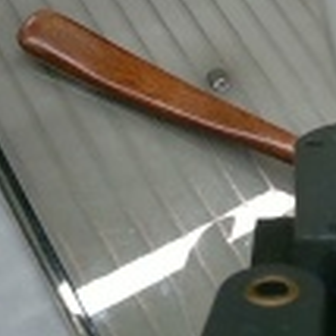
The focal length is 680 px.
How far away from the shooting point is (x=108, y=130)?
21.7cm

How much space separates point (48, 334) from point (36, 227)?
2.9cm

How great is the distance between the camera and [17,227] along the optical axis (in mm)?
205

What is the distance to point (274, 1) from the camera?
0.242 metres

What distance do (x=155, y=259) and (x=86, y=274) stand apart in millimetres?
19

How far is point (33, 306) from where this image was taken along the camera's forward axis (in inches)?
7.74

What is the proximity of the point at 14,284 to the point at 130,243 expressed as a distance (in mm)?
32

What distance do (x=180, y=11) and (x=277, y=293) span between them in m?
0.176

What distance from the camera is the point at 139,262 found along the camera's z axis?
201mm

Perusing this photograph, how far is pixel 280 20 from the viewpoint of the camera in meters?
0.239

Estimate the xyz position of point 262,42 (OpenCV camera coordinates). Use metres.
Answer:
(0.033, -0.044, 0.235)

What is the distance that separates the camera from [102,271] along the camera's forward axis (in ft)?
0.656

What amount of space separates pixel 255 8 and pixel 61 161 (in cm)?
8.7

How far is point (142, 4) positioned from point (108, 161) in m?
0.059

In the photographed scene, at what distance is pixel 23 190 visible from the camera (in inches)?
8.16

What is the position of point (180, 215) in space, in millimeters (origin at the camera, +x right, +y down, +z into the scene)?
(5, 14, 208)

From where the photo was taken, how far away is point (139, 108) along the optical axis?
219 millimetres

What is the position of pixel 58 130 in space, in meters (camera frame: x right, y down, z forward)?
(-0.032, -0.012, 0.216)
